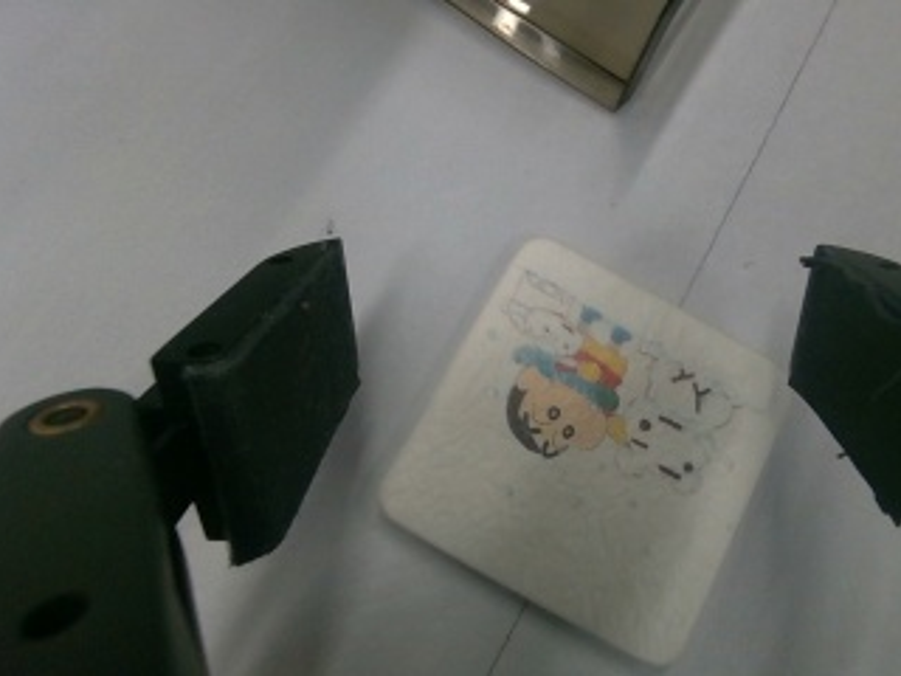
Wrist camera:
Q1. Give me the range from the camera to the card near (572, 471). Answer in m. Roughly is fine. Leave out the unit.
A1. 0.11

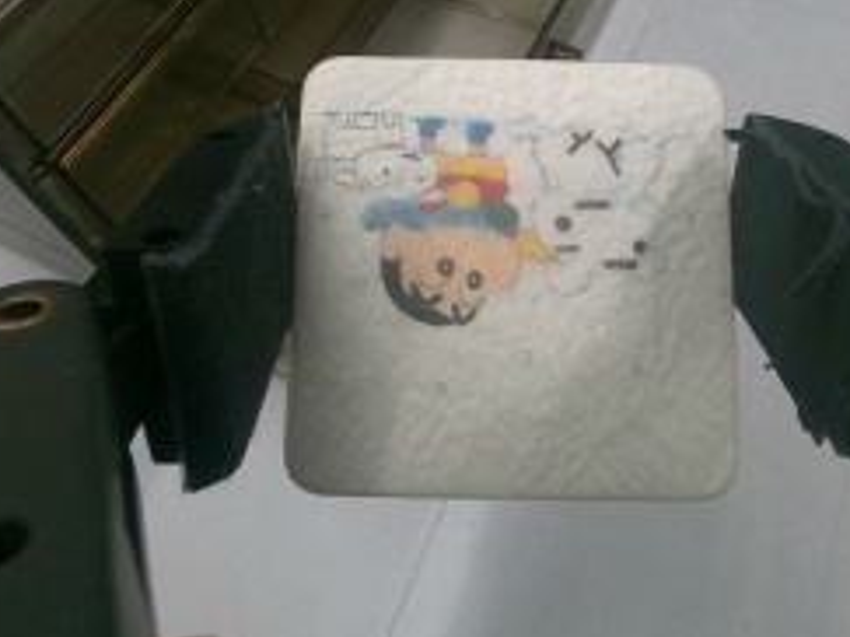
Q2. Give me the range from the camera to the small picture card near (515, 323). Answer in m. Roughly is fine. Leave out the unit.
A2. 0.09

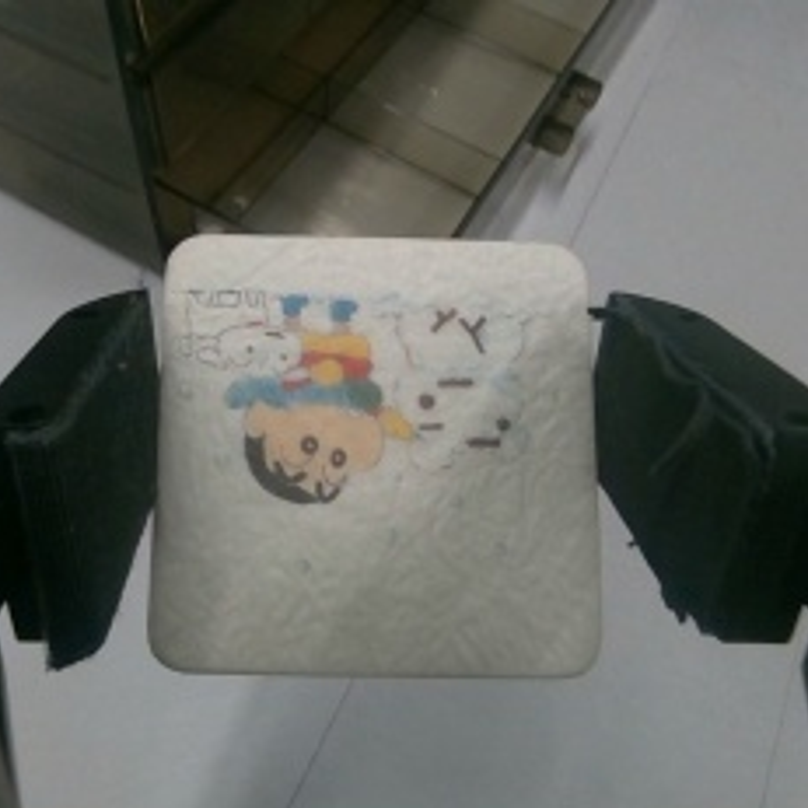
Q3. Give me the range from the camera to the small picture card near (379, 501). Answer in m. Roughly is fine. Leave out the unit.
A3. 0.09

